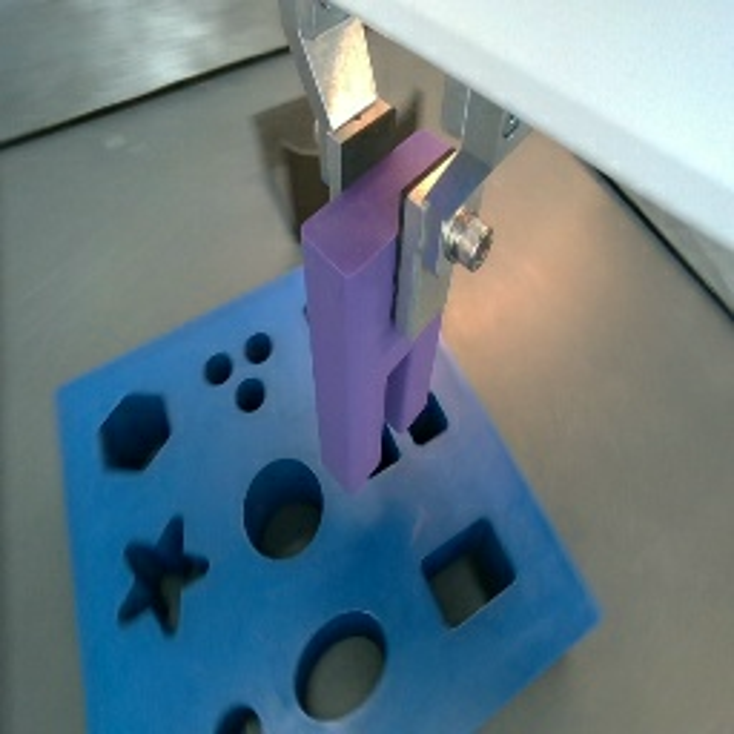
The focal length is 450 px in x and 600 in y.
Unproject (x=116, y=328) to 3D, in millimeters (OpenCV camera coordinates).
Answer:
(-194, -25, 358)

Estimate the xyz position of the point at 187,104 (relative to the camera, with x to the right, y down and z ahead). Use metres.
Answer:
(-0.187, -0.219, 0.489)

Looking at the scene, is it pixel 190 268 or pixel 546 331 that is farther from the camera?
pixel 190 268

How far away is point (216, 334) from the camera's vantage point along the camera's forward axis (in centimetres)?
29.2

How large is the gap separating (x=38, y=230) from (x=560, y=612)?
473mm

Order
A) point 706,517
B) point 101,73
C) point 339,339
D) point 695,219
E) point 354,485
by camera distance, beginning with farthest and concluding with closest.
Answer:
point 101,73 > point 706,517 > point 354,485 > point 339,339 > point 695,219

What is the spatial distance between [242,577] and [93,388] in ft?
0.442

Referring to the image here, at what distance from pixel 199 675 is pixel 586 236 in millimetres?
387

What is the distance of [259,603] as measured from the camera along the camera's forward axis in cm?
22.0

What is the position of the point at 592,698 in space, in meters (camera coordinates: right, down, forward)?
(0.129, 0.136, 0.245)

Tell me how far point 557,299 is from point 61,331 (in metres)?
0.401

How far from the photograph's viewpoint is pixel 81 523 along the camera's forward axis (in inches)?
9.37

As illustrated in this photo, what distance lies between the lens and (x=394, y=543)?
0.762ft

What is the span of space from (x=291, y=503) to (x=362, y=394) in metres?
0.148

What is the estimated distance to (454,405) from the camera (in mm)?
267

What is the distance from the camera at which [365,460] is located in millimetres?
196

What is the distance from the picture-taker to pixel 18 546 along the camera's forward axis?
0.284 m

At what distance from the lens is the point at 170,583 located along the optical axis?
0.258m

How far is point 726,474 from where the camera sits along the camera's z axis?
0.300m

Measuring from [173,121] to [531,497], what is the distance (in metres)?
0.451

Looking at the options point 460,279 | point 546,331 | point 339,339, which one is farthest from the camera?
point 460,279

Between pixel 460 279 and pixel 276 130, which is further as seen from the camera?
pixel 276 130

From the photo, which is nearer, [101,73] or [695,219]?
[695,219]
